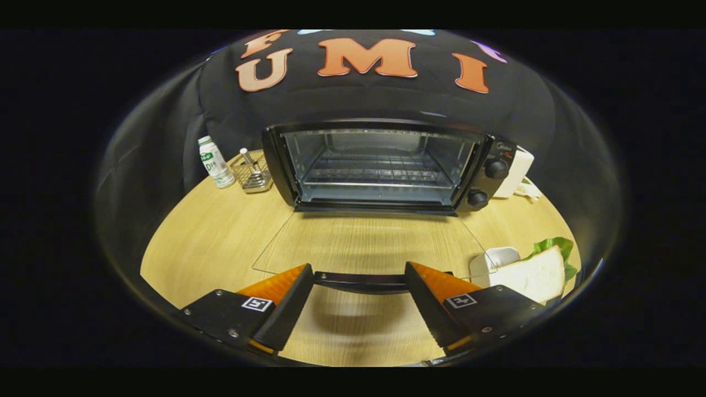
* **the green label at (215,163) → the small white dish at (493,260) length:** 0.700 meters
* **the green label at (215,163) depth from viewpoint:** 0.399 meters
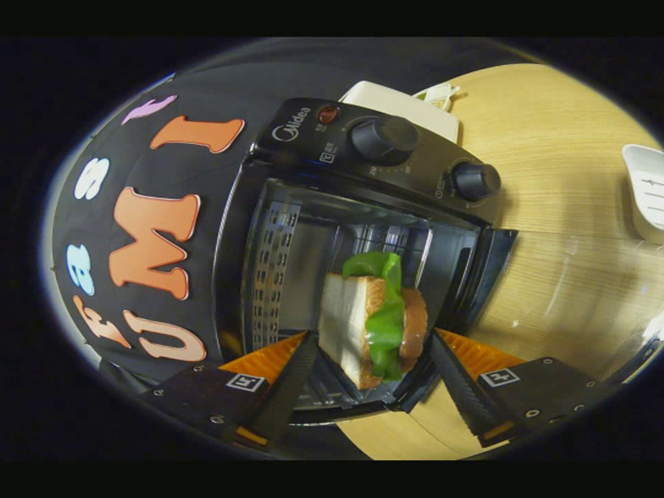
* **the white box at (405,104) → the black toaster oven at (335,148) length:** 0.174 meters
* **the point at (446,128) depth from viewpoint:** 0.213 meters
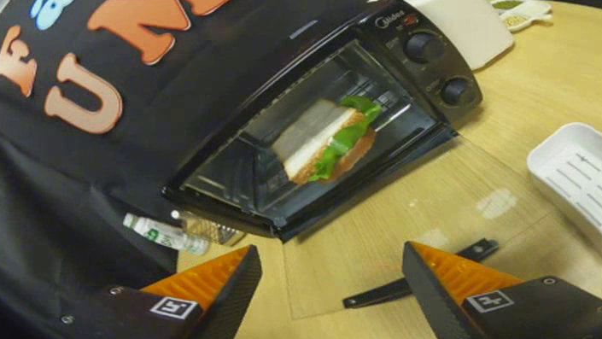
* **the point at (479,204) → the point at (100,69) length:** 0.974 meters
* **the point at (283,189) depth from viewpoint:** 0.392 meters
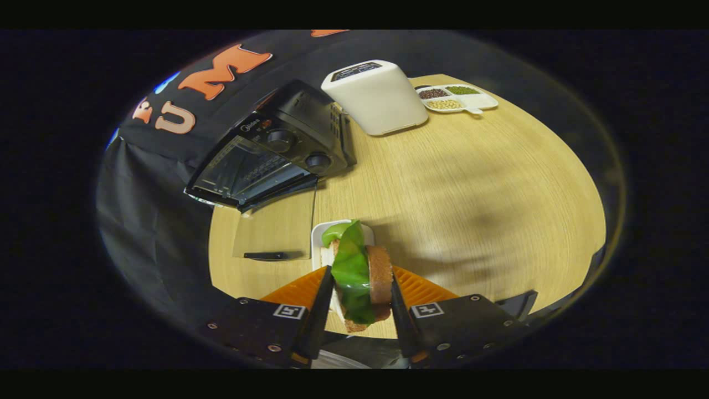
* **the wooden table at (471,183) → the black toaster oven at (288,141) length:** 0.253 meters
* **the wooden table at (471,183) depth from viewpoint:** 0.215 meters
